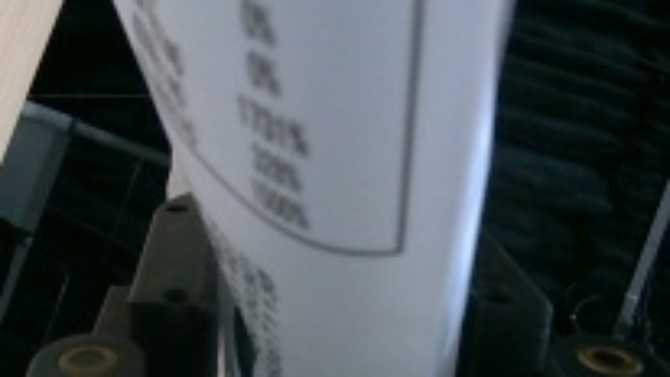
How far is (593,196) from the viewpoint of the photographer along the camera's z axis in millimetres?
2382

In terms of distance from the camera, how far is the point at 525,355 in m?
0.081

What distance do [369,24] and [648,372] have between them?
0.162 feet

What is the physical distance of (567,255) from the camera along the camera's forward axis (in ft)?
7.866

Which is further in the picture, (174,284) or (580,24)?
(580,24)

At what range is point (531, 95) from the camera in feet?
7.685

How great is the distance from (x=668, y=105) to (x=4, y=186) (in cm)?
198.6

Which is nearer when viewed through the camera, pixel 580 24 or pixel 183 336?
pixel 183 336

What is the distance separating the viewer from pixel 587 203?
238.3 cm

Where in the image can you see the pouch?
(320, 60)

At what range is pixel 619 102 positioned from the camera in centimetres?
235.7

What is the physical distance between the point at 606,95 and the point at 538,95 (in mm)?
210

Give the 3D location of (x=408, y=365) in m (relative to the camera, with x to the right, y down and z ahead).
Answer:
(0.007, 0.018, 0.072)

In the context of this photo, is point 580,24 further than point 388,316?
Yes

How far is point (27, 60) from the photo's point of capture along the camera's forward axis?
0.459m

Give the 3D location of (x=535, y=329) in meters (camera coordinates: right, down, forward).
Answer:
(0.022, 0.016, 0.081)

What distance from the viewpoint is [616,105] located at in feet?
7.737

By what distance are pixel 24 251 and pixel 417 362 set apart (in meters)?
1.505
